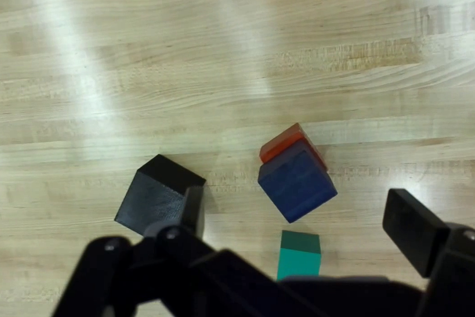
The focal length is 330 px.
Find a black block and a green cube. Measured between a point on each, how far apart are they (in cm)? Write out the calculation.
Black block: at (153, 203), depth ~ 34.4 cm
Green cube: at (299, 258), depth ~ 36.4 cm
Gap across the image ~ 16.8 cm
Depth gap = 36.4 - 34.4 = 2.0 cm
Total distance = sqrt(gap across the image**2 + depth gap**2) = sqrt(16.8**2 + 2.0**2) = 16.9 cm
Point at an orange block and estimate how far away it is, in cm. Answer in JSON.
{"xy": [293, 134], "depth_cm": 33.2}
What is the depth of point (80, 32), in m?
0.38
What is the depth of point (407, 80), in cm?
34.5
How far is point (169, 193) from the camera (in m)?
0.34
